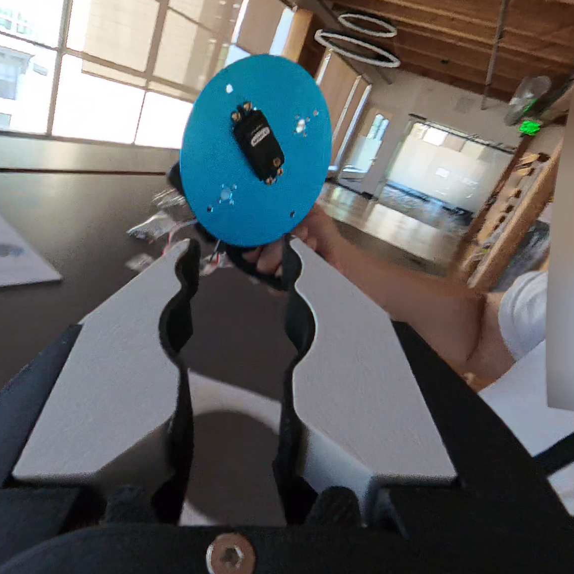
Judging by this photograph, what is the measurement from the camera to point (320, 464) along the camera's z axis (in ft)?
0.233

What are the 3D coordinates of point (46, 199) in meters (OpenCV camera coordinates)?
(-0.315, -0.113, 0.490)

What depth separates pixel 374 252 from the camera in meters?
1.662

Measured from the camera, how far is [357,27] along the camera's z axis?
4346 millimetres

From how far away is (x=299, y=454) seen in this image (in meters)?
0.074

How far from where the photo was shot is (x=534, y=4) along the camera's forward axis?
4.896 metres

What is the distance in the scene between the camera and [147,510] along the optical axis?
5.7 centimetres

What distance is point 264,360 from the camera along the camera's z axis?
366 millimetres

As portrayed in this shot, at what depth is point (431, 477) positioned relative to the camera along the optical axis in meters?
0.066

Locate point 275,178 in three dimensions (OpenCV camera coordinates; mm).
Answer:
(-10, -71, 266)

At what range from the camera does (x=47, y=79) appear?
3.557m

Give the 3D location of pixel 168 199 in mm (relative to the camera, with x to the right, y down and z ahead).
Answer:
(-201, -144, 649)
